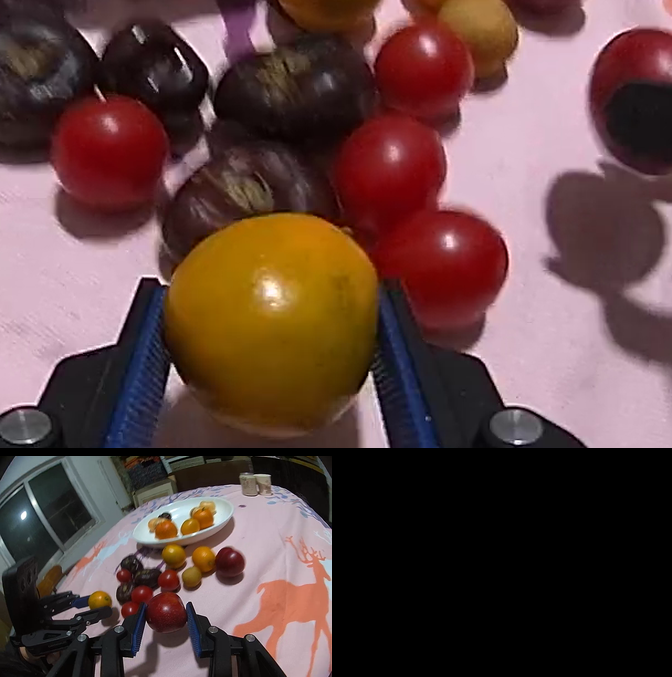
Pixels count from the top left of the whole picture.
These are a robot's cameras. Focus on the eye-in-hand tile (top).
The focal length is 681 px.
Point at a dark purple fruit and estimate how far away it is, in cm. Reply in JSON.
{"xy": [238, 183], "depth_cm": 15.9}
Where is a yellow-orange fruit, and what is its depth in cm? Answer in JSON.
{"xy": [271, 318], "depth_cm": 10.0}
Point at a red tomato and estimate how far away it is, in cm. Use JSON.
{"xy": [444, 267], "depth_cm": 14.2}
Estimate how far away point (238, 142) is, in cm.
17.2
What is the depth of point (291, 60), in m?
0.180
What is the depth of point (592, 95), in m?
0.156
